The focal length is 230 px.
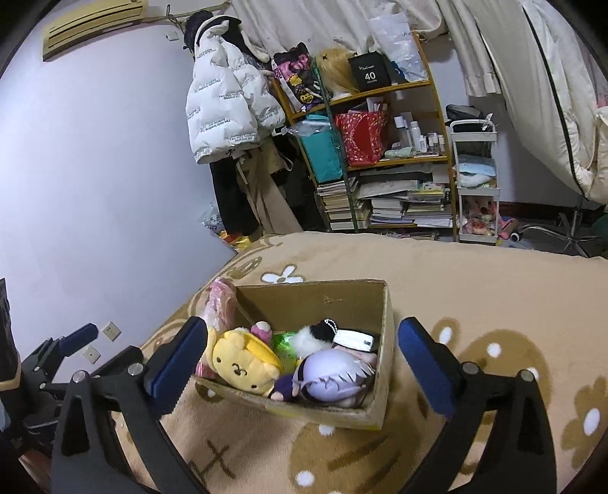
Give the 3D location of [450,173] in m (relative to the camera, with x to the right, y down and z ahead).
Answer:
(0.613, -0.329, 0.800)

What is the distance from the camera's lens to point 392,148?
0.975 meters

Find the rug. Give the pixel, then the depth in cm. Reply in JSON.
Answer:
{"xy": [475, 289], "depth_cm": 29.4}

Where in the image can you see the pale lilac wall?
(95, 160)

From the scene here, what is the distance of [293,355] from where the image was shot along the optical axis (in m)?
0.298

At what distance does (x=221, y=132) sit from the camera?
811mm

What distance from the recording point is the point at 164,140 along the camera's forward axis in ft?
3.490

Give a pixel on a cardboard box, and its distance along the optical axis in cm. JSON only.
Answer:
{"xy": [384, 342], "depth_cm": 18.8}

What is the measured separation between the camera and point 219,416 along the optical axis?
10.81 inches

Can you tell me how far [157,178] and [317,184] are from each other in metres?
0.895

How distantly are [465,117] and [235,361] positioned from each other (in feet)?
3.276

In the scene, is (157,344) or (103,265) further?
(103,265)

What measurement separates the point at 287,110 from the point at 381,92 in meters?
0.450

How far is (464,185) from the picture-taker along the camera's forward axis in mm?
755

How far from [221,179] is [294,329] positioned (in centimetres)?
99.1

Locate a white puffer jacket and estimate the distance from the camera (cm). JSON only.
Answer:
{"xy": [224, 103], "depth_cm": 78.6}

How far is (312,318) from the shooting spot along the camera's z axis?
1.058 ft

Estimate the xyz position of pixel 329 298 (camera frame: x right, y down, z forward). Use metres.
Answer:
(0.032, 0.057, 0.285)

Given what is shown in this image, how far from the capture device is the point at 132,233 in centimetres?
101.4

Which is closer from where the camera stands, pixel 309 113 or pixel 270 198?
pixel 309 113

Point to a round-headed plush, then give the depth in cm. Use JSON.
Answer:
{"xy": [334, 374], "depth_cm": 17.0}
